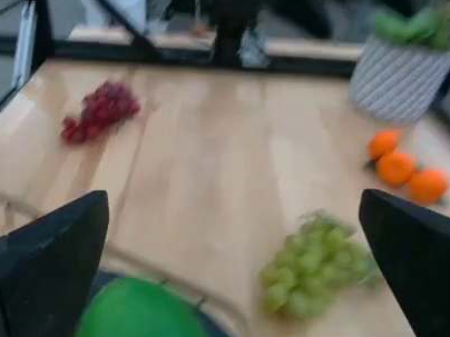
> Scrolling through this picture from its upper end, which of the orange seen at (395, 162) or the produce seen at (320, 264) do you come across first?
The orange.
> If I tell you to grab whichever is farther left in the image, which do you take, the produce seen at (320, 264) or the orange seen at (395, 162)?
The produce.
> Would panning the wrist camera slightly left bring the produce seen at (320, 264) nearer the image centre?
No.
> If you push the orange seen at (395, 162) sideways from its right side, as seen from the camera, does it move away from the gripper or toward the gripper?
Toward the gripper.
